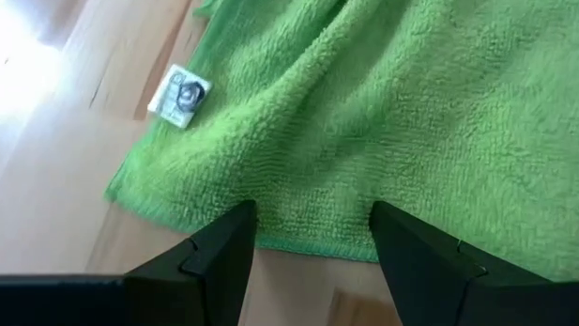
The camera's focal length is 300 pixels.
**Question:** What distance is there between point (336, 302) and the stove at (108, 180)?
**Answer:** Not in view

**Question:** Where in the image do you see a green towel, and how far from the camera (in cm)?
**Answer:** (384, 116), 12.2cm

